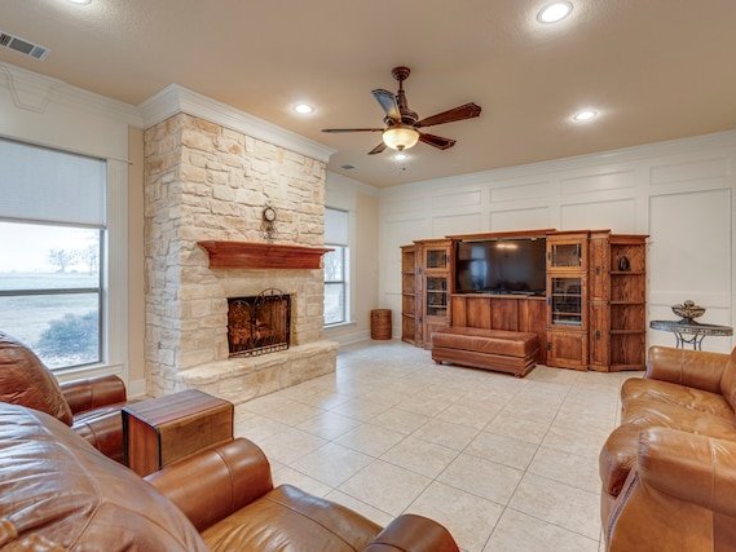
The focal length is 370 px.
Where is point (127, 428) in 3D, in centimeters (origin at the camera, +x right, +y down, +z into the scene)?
(-127, 80, 195)

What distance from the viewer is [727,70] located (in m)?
3.08

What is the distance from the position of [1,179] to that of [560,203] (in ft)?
21.3

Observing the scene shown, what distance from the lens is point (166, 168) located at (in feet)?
12.2

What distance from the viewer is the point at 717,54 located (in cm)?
286

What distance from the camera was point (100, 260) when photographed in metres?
3.74

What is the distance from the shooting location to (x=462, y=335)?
5.09 m

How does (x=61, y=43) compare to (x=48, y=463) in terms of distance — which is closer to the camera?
(x=48, y=463)

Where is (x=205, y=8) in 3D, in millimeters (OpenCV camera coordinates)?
(-1067, -1757, 2418)

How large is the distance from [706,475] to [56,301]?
4.65 meters

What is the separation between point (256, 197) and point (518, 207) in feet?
13.3

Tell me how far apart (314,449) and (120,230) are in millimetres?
2947

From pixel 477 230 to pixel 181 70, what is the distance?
4.77 m

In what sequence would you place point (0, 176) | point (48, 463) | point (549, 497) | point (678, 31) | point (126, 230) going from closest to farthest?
point (48, 463)
point (549, 497)
point (678, 31)
point (0, 176)
point (126, 230)

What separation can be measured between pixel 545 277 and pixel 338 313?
11.5 feet

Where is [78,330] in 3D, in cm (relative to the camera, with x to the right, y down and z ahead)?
(-282, 53, 360)

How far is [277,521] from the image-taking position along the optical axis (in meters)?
1.29

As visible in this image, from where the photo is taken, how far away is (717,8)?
2.36 m

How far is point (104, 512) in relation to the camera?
507mm

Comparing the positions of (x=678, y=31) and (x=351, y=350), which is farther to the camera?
(x=351, y=350)

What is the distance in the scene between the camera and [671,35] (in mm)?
2635

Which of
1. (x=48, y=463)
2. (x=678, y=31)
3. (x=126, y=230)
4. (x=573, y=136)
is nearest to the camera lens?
(x=48, y=463)

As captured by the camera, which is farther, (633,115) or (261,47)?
(633,115)
